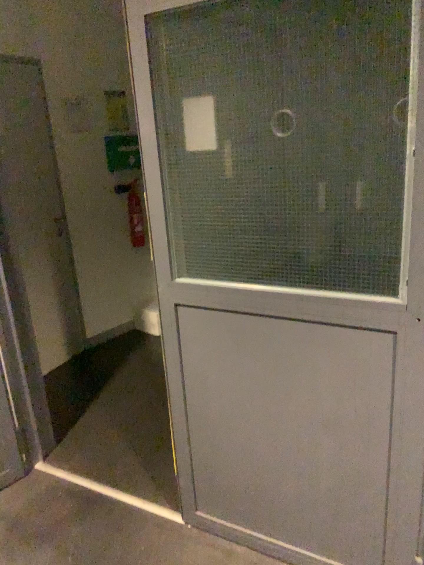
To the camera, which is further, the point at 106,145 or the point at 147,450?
the point at 106,145

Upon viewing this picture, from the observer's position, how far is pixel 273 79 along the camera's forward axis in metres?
1.25

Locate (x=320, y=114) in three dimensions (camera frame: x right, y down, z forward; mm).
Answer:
(282, -418, 1221)

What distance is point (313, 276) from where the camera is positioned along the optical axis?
136cm

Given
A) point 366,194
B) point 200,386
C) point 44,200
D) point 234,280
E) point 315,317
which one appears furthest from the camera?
point 44,200

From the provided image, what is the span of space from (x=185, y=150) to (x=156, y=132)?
107 millimetres

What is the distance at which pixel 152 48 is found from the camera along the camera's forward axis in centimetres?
139

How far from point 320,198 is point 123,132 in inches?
106

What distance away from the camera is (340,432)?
4.71ft

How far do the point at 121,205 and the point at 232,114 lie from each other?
2.53m

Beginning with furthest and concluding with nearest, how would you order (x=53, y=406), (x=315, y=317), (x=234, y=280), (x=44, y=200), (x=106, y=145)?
(x=106, y=145), (x=44, y=200), (x=53, y=406), (x=234, y=280), (x=315, y=317)

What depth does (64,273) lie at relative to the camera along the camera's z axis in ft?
11.1

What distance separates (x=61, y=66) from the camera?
3.13 meters

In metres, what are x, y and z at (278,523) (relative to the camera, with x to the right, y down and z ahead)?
(0.24, 0.87, 1.67)

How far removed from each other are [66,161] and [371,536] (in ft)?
9.31

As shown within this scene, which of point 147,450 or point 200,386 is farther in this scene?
point 147,450

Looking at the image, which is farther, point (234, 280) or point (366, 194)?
point (234, 280)

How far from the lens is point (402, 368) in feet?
4.21

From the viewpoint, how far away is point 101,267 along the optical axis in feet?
12.0

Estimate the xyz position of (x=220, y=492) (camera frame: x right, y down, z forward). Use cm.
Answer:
(4, 81, 176)

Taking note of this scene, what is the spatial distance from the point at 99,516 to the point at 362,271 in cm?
152

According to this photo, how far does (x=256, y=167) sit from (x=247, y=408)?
30.9 inches

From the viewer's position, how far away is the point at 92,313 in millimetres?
3633
